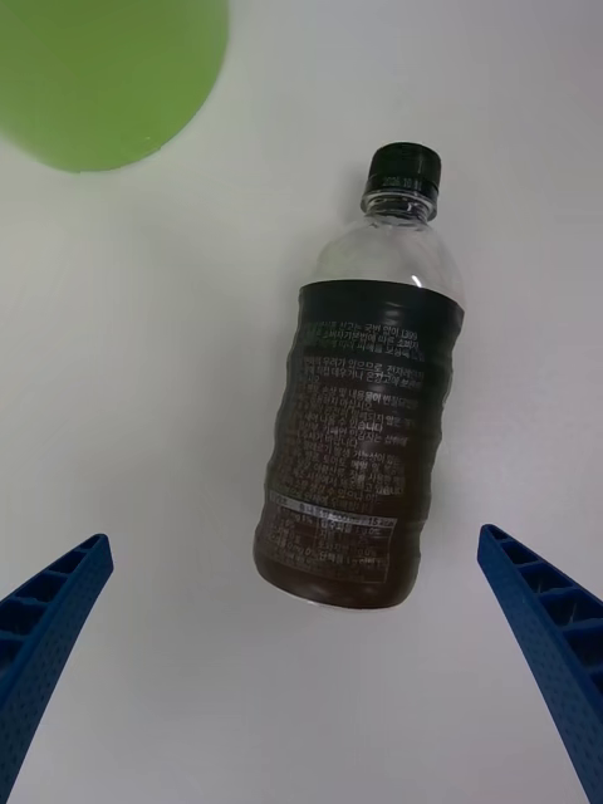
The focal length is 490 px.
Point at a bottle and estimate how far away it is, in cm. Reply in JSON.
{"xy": [358, 441], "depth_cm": 17.8}
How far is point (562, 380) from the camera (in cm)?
23.0
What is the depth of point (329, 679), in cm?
24.1
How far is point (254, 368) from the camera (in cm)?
25.3
